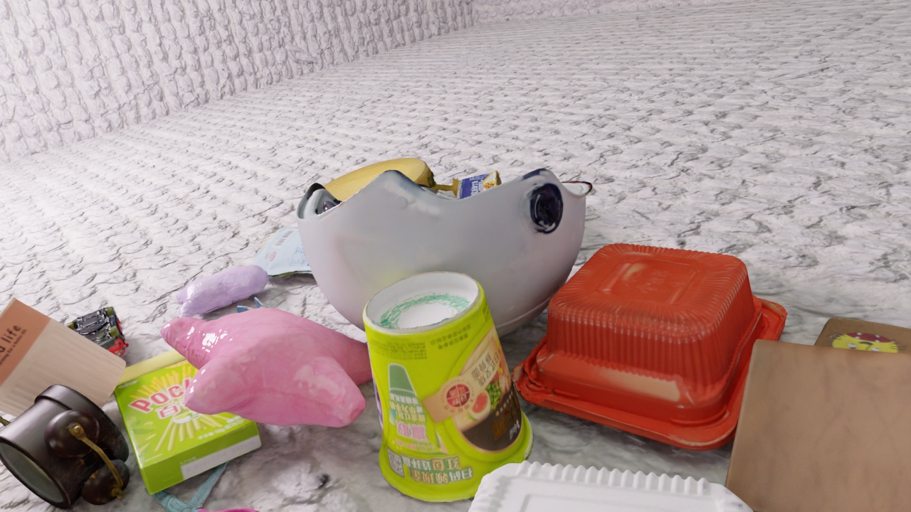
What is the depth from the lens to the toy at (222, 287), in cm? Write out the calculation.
Opposite edges: (180, 308), (268, 274)
Actual span across the view ≈ 10.8 cm
Span in the image = √((268 - 180)² + (308 - 274)²) = 94 px
Focal length ≈ 650 px
Depth = focal length × actual span / span in the image = 650 × 10.8 / 94 = 74.7 cm
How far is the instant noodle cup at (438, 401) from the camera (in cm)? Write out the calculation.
Opposite edges: (448, 271), (448, 501)
Actual span across the view ≈ 15.6 cm
Span in the image = 501 - 271 = 230 px
Depth = focal length × actual span / span in the image = 650 × 15.6 / 230 = 44.1 cm
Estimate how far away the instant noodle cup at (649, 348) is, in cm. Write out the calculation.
Opposite edges: (514, 382), (785, 311)
Actual span across the view ≈ 21.0 cm
Span in the image = √((785 - 514)² + (382 - 311)²) = 280 px
Depth = focal length × actual span / span in the image = 650 × 21.0 / 280 = 48.8 cm
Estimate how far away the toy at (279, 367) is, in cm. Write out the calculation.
Opposite edges: (166, 342), (367, 348)
Actual span across the view ≈ 15.9 cm
Span in the image = √((367 - 166)² + (348 - 342)²) = 201 px
Depth = focal length × actual span / span in the image = 650 × 15.9 / 201 = 51.4 cm
